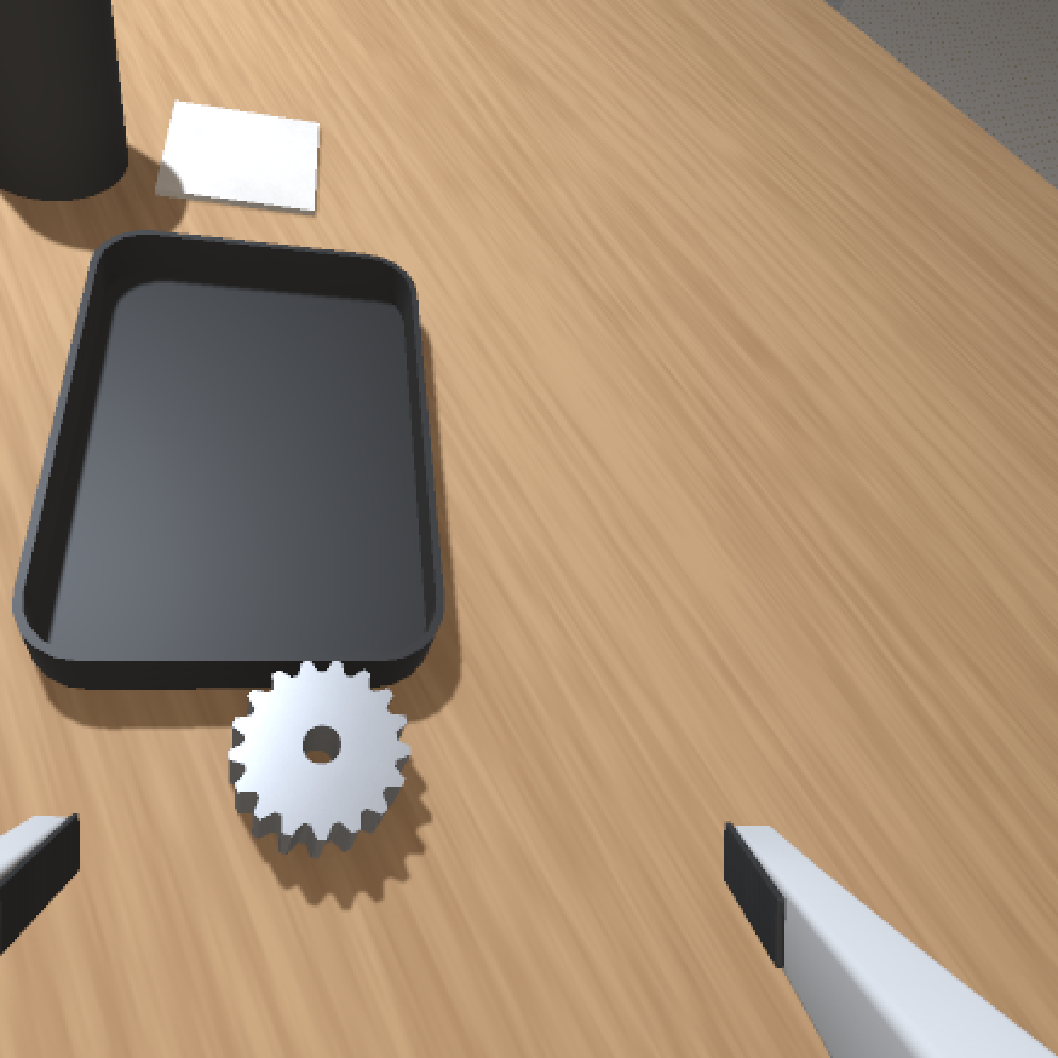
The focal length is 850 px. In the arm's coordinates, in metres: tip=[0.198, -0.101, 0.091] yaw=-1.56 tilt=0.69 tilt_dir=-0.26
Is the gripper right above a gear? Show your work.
Gear: pixel (325, 729)
Going straight down, the gripper lands at: (325, 955)
Gap right in the image: about -0.007 m
Gap up in the image: about 0.057 m
Image right, in the arm's axes = (cos(yaw), sin(yaw)) = (cos(-1.56), sin(-1.56)) = (0.011, -1.000)
Image up, in the arm's axes = (-sin(yaw), cos(yaw)) = (1.000, 0.011)
Move = gap right * image right + gap up * image up = -0.007 * (0.011, -1.000) + 0.057 * (1.000, 0.011) = (0.057, 0.008) m
Goal = tip + move = (0.198, -0.101) + (0.057, 0.008) = (0.255, -0.093) m
Distance to move = sqrt(0.057^2 + 0.008^2) = 0.058 m
Lined up (within 0.02 m)? 0.058 >= 0.02, so no
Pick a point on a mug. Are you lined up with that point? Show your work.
Mug: pixel (18, 39)
Going straight down, the gripper lands at: (325, 955)
Gap right in the image: about -0.154 m
Gap up in the image: about 0.295 m
Image right, in the arm's axes = (cos(yaw), sin(yaw)) = (cos(-1.56), sin(-1.56)) = (0.011, -1.000)
Image up, in the arm's axes = (-sin(yaw), cos(yaw)) = (1.000, 0.011)
Move = gap right * image right + gap up * image up = -0.154 * (0.011, -1.000) + 0.295 * (1.000, 0.011) = (0.293, 0.157) m
Goal = tip + move = (0.198, -0.101) + (0.293, 0.157) = (0.491, 0.056) m
Distance to move = sqrt(0.293^2 + 0.157^2) = 0.332 m
Lined up (within 0.02 m)? 0.332 >= 0.02, so no
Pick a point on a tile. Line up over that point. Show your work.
Tile: pixel (240, 158)
Going straight down, the gripper lands at: (325, 955)
Gap right in the image: about -0.078 m
Gap up in the image: about 0.347 m
Image right, in the arm's axes = (cos(yaw), sin(yaw)) = (cos(-1.56), sin(-1.56)) = (0.011, -1.000)
Image up, in the arm's axes = (-sin(yaw), cos(yaw)) = (1.000, 0.011)
Move = gap right * image right + gap up * image up = -0.078 * (0.011, -1.000) + 0.347 * (1.000, 0.011) = (0.346, 0.082) m
Goal = tip + move = (0.198, -0.101) + (0.346, 0.082) = (0.544, -0.019) m
Distance to move = sqrt(0.346^2 + 0.082^2) = 0.356 m
Lined up before the move (within 0.02 m)? 0.356 >= 0.02, so no
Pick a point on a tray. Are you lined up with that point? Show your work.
Tray: pixel (236, 473)
Going straight down, the gripper lands at: (325, 955)
Gap right in the image: about -0.049 m
Gap up in the image: about 0.157 m
Image right, in the arm's axes = (cos(yaw), sin(yaw)) = (cos(-1.56), sin(-1.56)) = (0.011, -1.000)
Image up, in the arm's axes = (-sin(yaw), cos(yaw)) = (1.000, 0.011)
Move = gap right * image right + gap up * image up = -0.049 * (0.011, -1.000) + 0.157 * (1.000, 0.011) = (0.156, 0.051) m
Goal = tip + move = (0.198, -0.101) + (0.156, 0.051) = (0.354, -0.050) m
Distance to move = sqrt(0.156^2 + 0.051^2) = 0.164 m
Lined up (within 0.02 m)? 0.164 >= 0.02, so no
